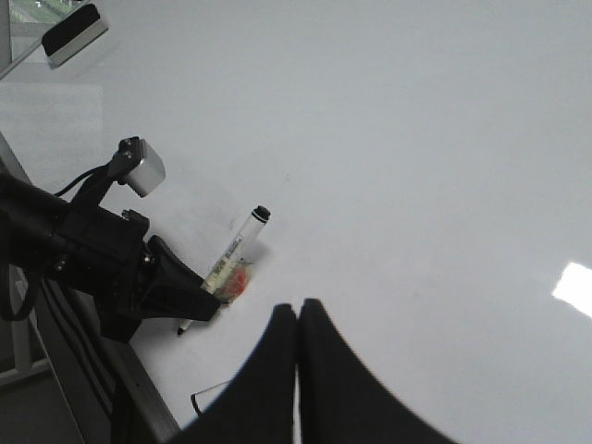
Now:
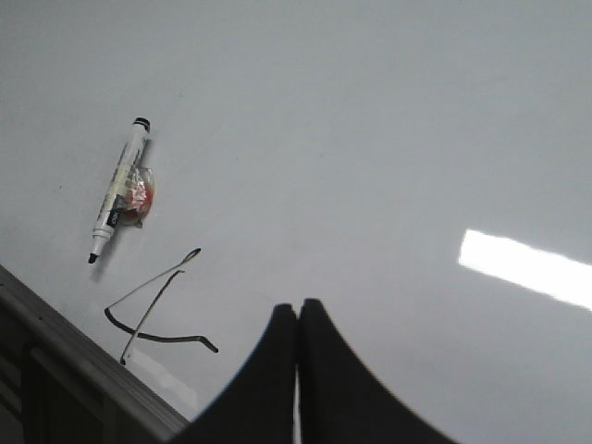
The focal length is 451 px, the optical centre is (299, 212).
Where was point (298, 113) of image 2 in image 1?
[400, 237]
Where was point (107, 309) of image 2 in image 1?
[193, 395]
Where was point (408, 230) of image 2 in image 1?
[493, 421]
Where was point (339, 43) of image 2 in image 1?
[459, 163]
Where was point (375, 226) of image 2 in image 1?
[458, 402]
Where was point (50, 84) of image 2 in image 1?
[177, 134]
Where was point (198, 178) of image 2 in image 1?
[291, 281]
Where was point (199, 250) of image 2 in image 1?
hidden
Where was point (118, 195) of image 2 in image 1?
[217, 288]
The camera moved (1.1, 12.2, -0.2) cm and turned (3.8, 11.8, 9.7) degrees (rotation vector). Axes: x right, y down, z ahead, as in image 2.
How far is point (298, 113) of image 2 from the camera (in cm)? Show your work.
Same point in image 1: (400, 237)
Lens distortion: small
With the camera's turn undone = (400, 237) rotated by (-3.8, -11.8, -9.7) degrees = (311, 257)
Parallax in y = 257 − 113 = 144 px
Pixels from centre = 257 − 212 = 45 px
Depth = (focal length × move down − pixels from centre × move ahead) / parallax = (451 × 12.2 − 45 × (-0.2)) / 144 = (5502.2 − (-9)) / 144 = 5511.2 / 144 = 38.3 cm
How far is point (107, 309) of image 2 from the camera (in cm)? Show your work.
Same point in image 1: (193, 395)
Lens distortion: small
With the camera's turn undone = (193, 395) rotated by (-3.8, -11.8, -9.7) degrees = (123, 470)
Parallax in y = 470 − 309 = 161 px
Pixels from centre = 470 − 212 = 258 px
Depth = (focal length × move down − pixels from centre × move ahead) / parallax = (451 × 12.2 − 258 × (-0.2)) / 161 = (5502.2 − (-51.6)) / 161 = 5553.8 / 161 = 34.5 cm
